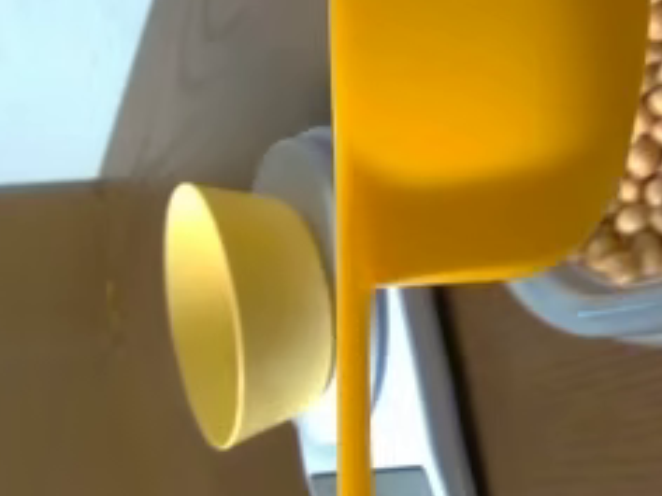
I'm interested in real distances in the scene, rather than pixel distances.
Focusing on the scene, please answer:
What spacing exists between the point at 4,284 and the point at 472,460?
0.924 m

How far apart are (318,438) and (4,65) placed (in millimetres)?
583

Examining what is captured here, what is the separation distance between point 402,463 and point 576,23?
0.981ft

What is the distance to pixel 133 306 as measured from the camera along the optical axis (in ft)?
3.452

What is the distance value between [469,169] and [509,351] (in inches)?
9.61

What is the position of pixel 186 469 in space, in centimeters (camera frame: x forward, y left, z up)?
(87.9, 14.1, -21.7)

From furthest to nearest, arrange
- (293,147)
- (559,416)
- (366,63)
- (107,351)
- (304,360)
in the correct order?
(107,351) → (293,147) → (304,360) → (559,416) → (366,63)

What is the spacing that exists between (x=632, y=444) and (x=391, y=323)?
120 mm

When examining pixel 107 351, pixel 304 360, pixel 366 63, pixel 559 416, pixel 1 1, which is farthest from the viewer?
pixel 107 351

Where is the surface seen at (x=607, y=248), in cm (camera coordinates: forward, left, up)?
(17.5, -5.3, 0.0)

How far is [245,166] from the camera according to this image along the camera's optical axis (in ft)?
1.980

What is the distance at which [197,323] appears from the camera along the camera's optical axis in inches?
18.03

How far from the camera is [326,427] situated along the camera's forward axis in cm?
42.1

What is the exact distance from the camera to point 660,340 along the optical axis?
0.161 meters

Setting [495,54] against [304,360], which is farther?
[304,360]

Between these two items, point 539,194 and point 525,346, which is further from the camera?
point 525,346

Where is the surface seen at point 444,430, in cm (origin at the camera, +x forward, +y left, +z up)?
(35.3, -4.5, -7.2)

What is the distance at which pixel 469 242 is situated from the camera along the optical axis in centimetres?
9.8

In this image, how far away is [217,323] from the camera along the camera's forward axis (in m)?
0.458

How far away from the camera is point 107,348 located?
1178 millimetres

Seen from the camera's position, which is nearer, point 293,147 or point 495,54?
point 495,54

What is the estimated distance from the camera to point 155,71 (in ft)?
2.708

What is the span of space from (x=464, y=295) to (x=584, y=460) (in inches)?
3.42
